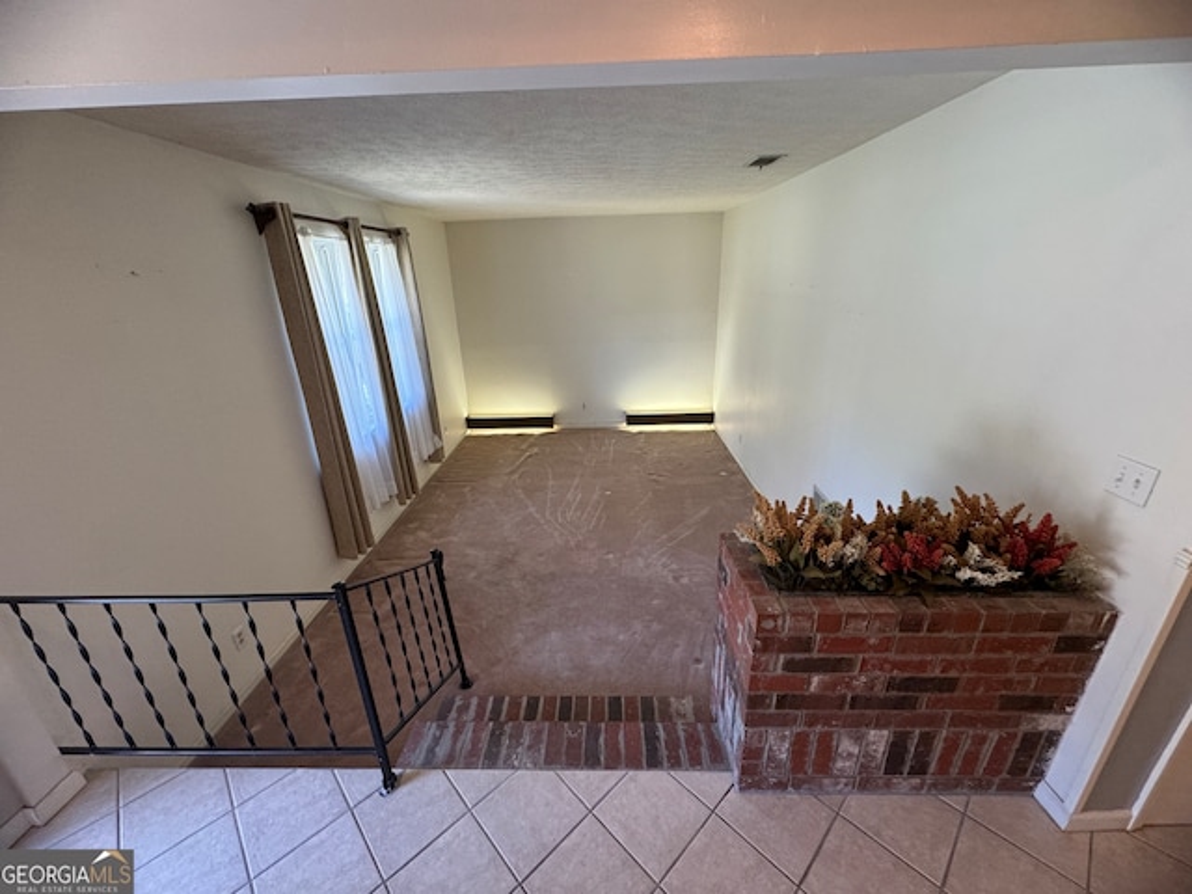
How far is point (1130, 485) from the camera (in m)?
1.20
